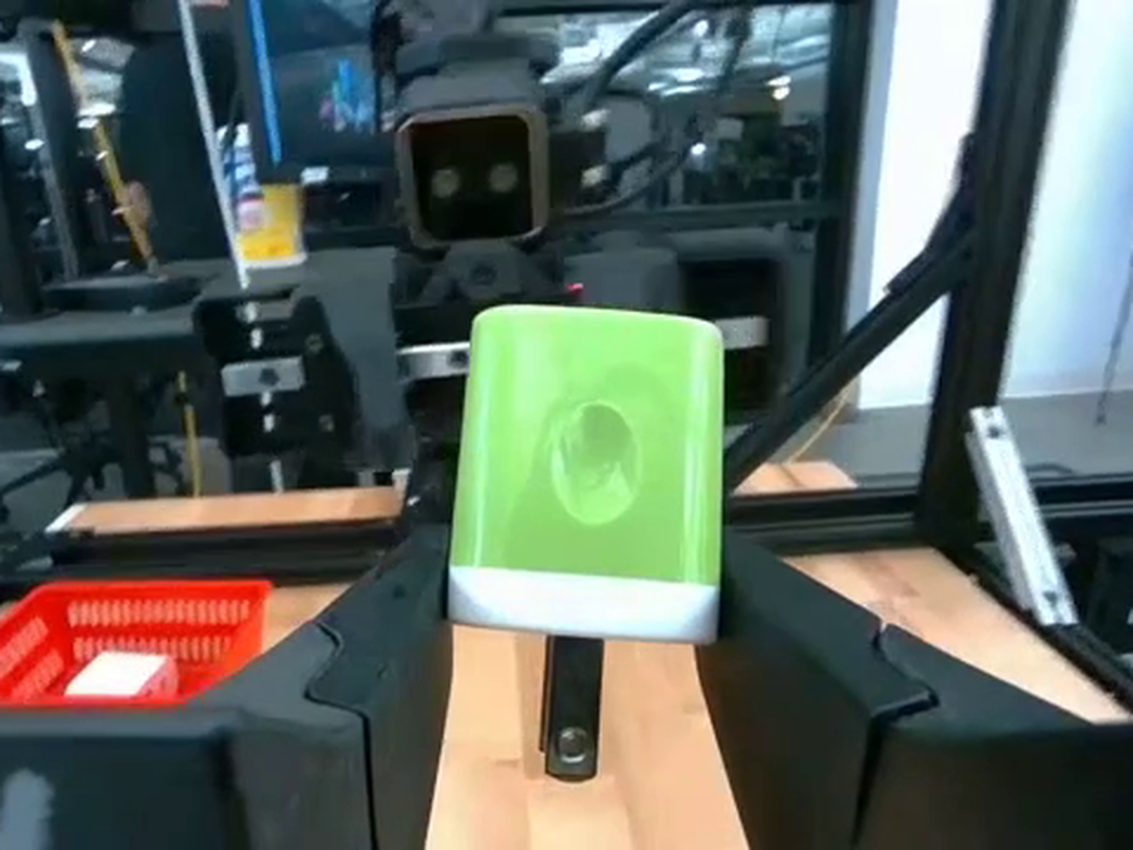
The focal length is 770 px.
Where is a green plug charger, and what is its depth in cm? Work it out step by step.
Position in the image: (586, 515)
Edge pixels: (580, 636), (597, 310)
Apparent span = sqrt((597 - 580)^2 + (636 - 310)^2) = 326 px
Physical span ≈ 3.7 cm
Distance = focal length * physical span / apparent span = 770 * 3.7 / 326 = 8.7 cm
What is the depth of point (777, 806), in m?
0.08
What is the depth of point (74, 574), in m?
0.58
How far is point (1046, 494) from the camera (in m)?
0.61
